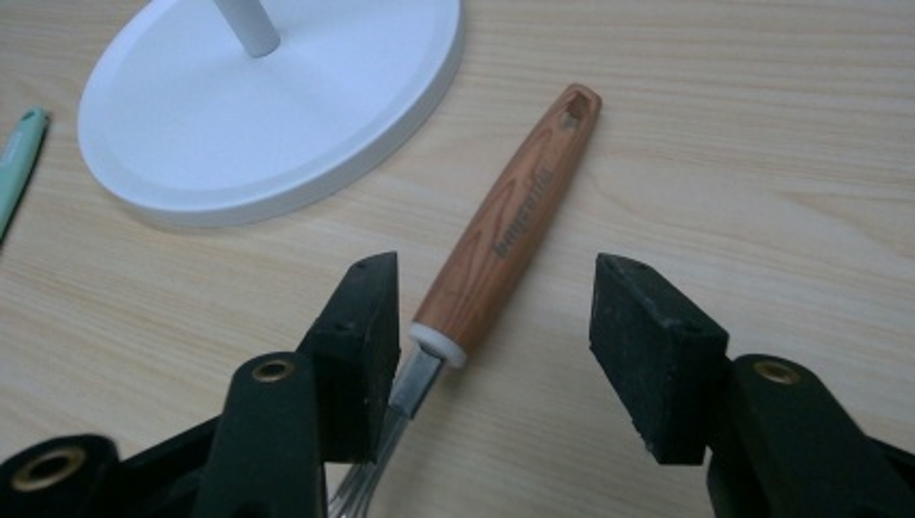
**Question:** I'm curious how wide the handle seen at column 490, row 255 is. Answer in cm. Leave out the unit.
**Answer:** 2.3

